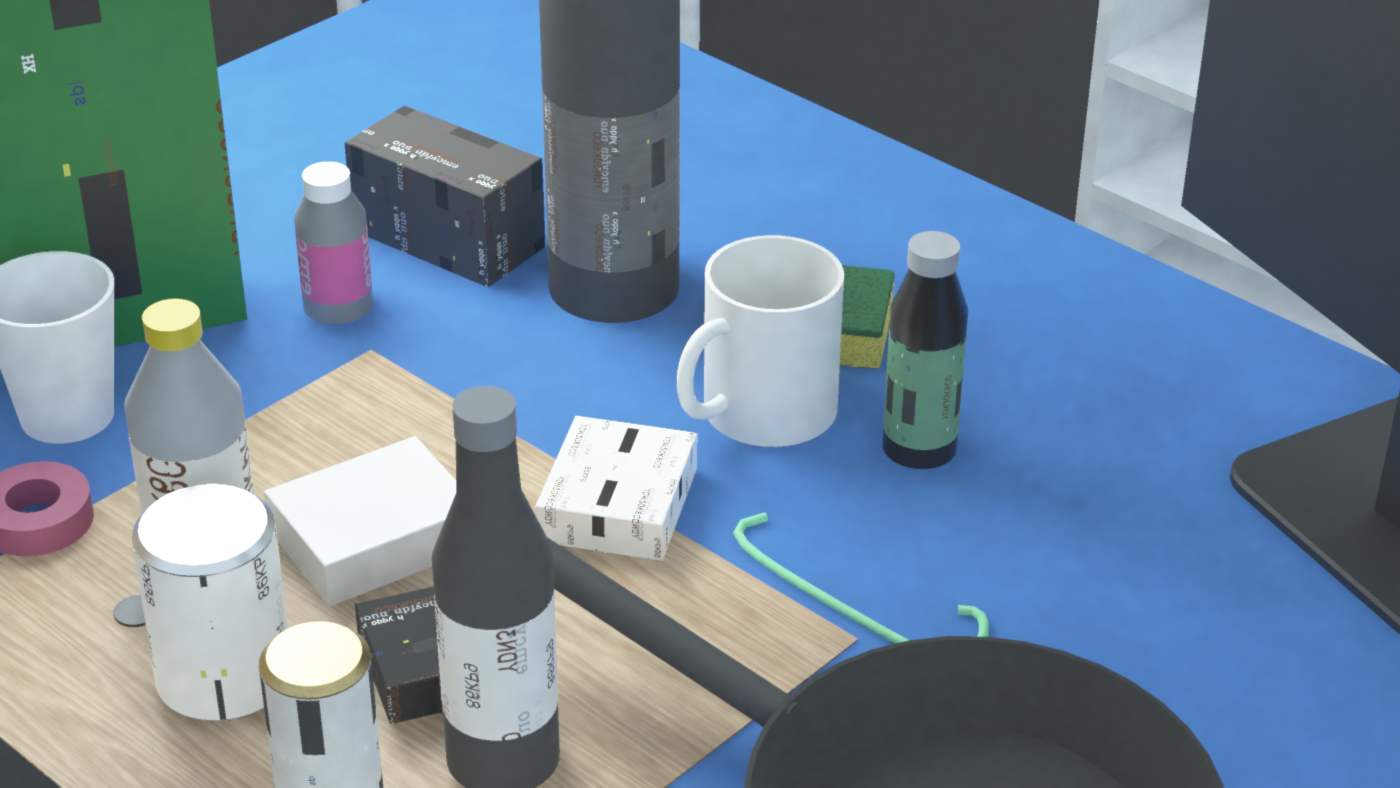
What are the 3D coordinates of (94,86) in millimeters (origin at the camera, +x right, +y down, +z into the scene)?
(-366, -186, 1527)

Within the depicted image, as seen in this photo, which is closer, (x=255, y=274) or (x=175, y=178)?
(x=175, y=178)

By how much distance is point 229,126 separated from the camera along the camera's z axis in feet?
6.119

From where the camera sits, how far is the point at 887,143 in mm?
1852

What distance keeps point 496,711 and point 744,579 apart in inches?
8.85

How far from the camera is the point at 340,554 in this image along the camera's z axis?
4.656 ft

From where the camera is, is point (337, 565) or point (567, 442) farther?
point (567, 442)

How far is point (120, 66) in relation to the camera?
1526 mm

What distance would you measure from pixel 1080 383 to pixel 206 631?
1.959 ft

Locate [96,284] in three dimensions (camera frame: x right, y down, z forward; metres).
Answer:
(-0.371, -0.067, 1.550)

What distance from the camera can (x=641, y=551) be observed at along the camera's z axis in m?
1.463

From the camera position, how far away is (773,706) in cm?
130.6

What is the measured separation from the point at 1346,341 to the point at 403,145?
4.540 ft

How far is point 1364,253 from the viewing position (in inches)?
58.17

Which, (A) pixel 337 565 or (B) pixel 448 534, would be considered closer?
(B) pixel 448 534

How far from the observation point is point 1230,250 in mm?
2630

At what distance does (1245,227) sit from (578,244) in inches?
16.65
